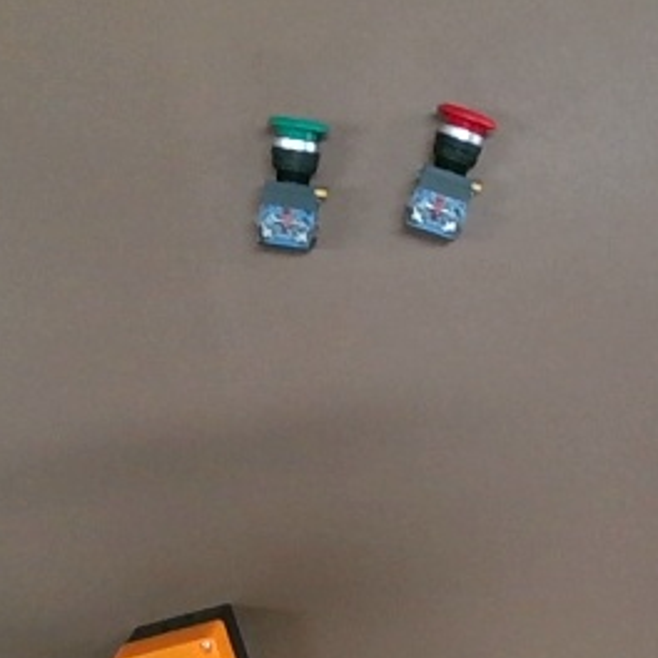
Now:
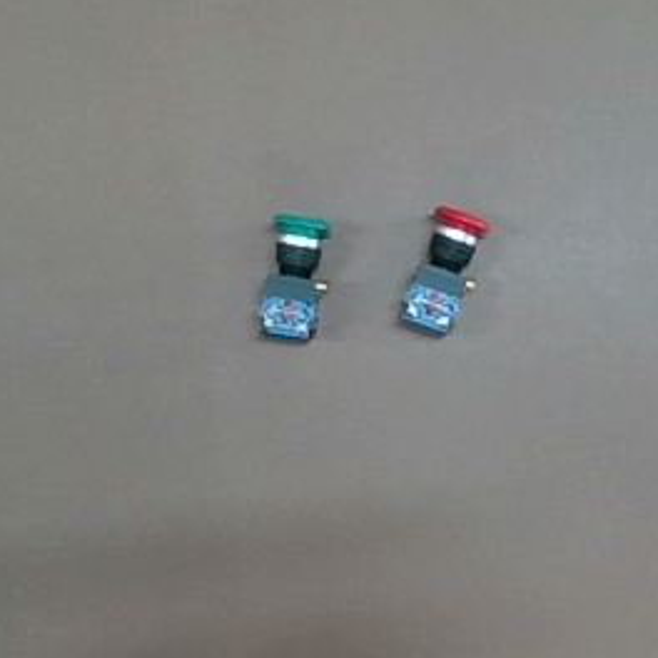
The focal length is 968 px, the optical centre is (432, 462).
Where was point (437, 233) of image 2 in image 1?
[441, 132]
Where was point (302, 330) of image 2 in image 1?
[302, 239]
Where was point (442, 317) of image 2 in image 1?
[448, 223]
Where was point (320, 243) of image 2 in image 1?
[318, 146]
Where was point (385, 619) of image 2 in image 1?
[396, 534]
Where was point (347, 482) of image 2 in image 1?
[354, 396]
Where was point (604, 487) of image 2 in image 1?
[617, 395]
